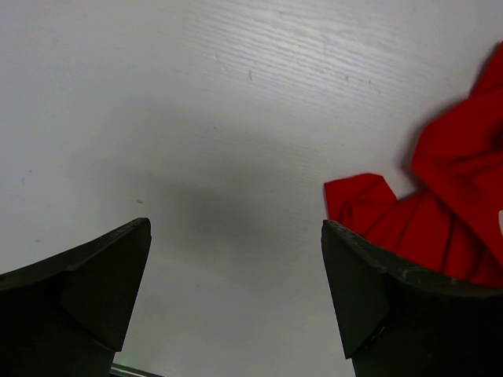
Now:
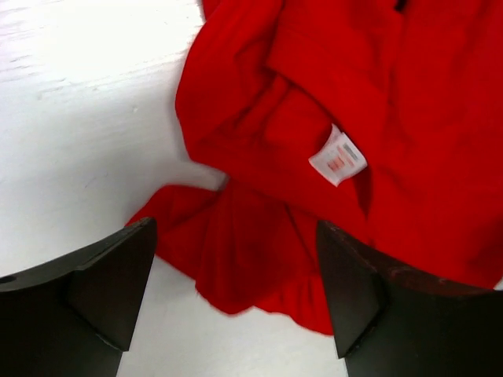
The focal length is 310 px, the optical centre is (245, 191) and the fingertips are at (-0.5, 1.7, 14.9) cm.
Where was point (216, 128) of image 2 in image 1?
[434, 158]
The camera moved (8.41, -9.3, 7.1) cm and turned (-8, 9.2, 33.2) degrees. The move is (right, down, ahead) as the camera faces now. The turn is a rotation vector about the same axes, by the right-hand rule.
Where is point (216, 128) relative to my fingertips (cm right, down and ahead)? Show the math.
In image 1: (434, 158)
Lens distortion: small
Without the rotation = (434, 158) rotated by (8, -9.2, -33.2) degrees = (322, 37)
Shift in x = 322 - 216 = 106 px
Pixels from centre = 322 - 245 = 77 px
Depth = (focal length × move right - pixels from centre × move ahead) / shift = (310 × 8.41 - 77 × 7.1) / 106 = (2607.1 - 546.7) / 106 = 2060.4 / 106 = 19.4 cm
Right of the camera = (x - centre x) × depth / focal length = (216 - 245) × 19.4 / 310 = -1.8 cm
Down from the camera = (y - centre y) × depth / focal length = (128 - 191) × 19.4 / 310 = -3.9 cm
From the fingertips = (right, down, depth) - fingertips = (-1.8, -3.9, 19.4) - (-0.5, 1.7, 14.9) = (-1.3, -5.6, 4.5) cm
Between the fingers? no
